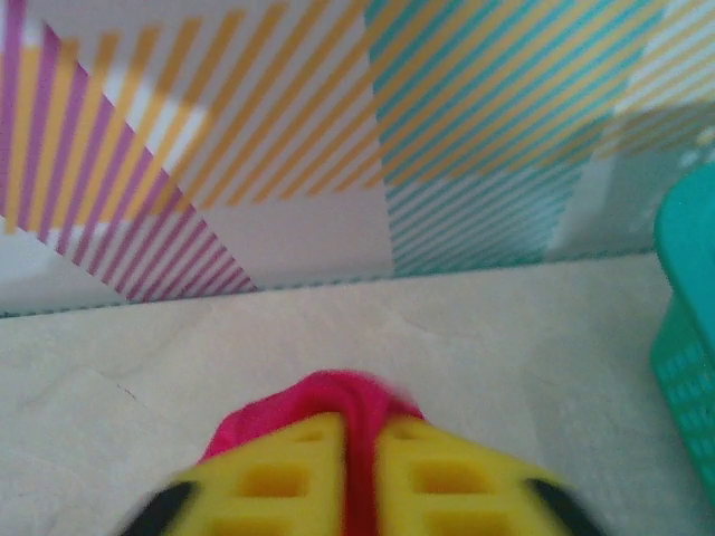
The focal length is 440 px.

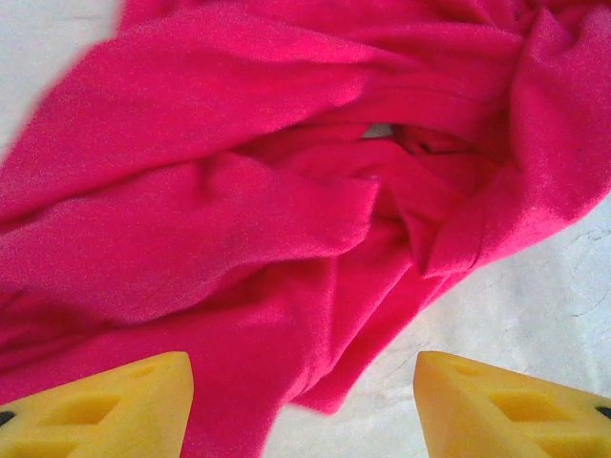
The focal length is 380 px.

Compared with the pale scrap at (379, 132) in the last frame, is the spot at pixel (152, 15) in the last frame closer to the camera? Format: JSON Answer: {"answer": true}
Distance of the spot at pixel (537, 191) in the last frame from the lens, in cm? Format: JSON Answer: {"answer_cm": 16.0}
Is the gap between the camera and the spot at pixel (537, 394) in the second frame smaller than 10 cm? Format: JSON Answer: {"answer": true}
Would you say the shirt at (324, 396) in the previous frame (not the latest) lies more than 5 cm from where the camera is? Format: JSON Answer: {"answer": true}
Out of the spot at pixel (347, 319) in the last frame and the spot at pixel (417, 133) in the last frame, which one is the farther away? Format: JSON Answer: {"answer": "spot at pixel (417, 133) in the last frame"}
